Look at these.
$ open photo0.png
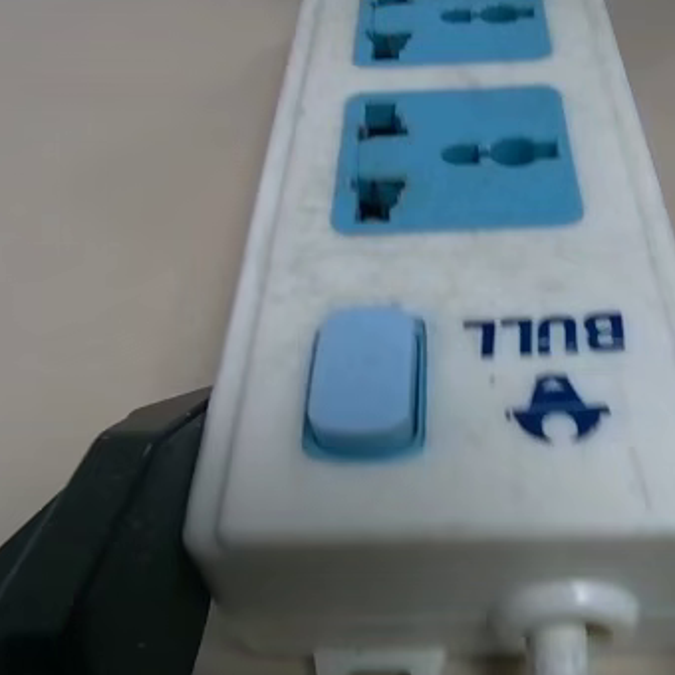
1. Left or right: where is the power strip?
Right
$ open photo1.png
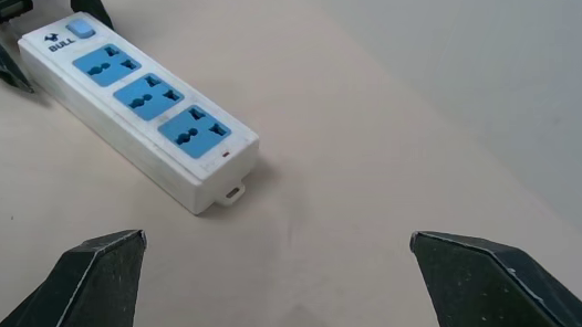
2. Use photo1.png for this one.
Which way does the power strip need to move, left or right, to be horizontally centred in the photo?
Right
